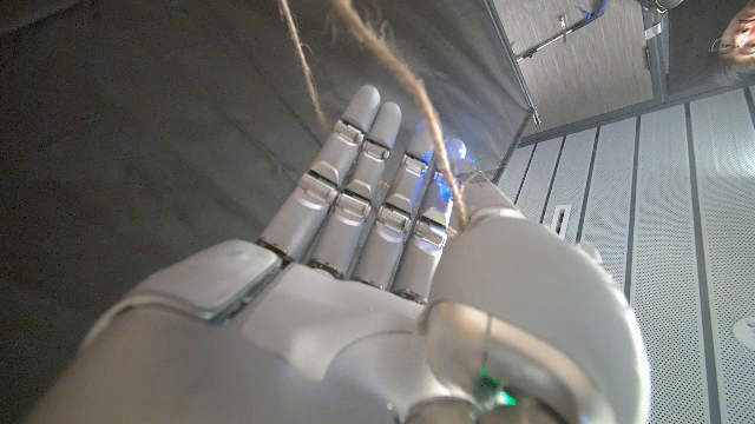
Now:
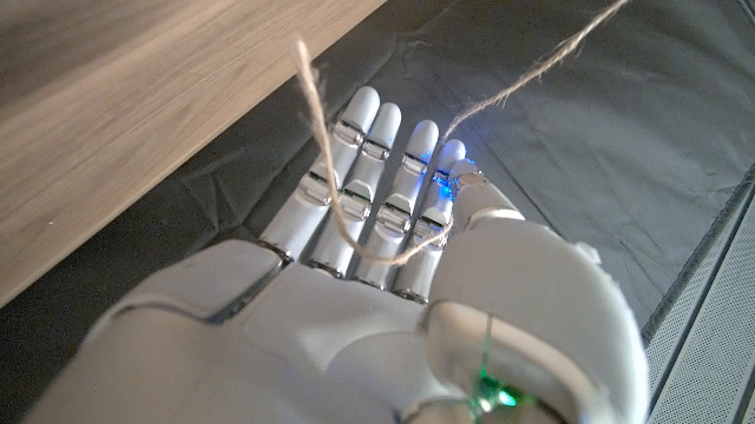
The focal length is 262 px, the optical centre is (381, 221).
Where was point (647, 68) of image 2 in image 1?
[437, 65]
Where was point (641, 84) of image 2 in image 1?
[433, 77]
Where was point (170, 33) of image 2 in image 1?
out of view
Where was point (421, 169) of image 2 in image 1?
moved
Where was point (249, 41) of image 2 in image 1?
out of view
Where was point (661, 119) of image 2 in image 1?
[447, 109]
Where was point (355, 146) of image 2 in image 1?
moved
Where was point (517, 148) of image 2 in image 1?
[321, 114]
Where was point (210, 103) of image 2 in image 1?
out of view
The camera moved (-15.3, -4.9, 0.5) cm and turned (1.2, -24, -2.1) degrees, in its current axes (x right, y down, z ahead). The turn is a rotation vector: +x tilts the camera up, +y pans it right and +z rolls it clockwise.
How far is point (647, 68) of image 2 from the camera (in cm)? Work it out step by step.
In image 1: (437, 65)
Lens distortion: small, but non-square pixels can throw off triangulation
Estimated depth ≈ 59.5 cm
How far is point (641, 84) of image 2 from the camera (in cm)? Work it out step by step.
In image 1: (433, 77)
Lens distortion: small, but non-square pixels can throw off triangulation
Estimated depth ≈ 58.7 cm
